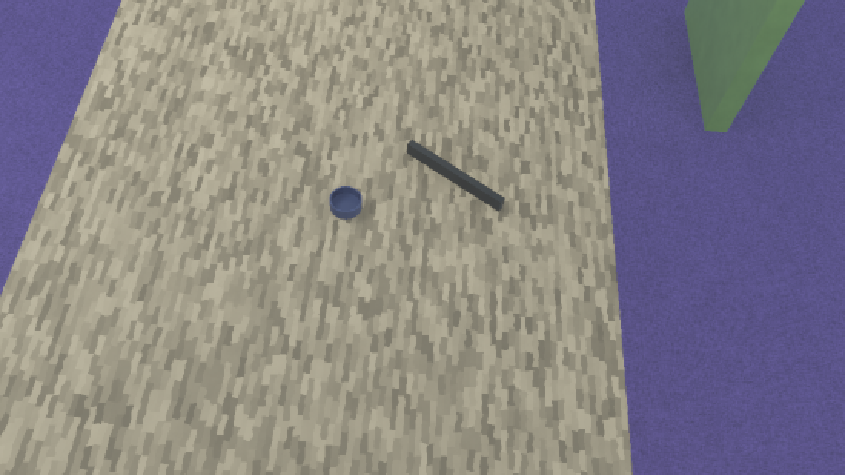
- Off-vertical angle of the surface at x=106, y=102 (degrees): 90
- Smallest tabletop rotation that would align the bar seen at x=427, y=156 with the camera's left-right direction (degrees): 37
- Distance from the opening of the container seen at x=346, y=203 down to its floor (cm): 1.4
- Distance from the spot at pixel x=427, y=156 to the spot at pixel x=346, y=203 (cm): 14.6
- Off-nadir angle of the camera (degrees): 34
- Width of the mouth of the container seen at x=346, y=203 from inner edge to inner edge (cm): 4.3
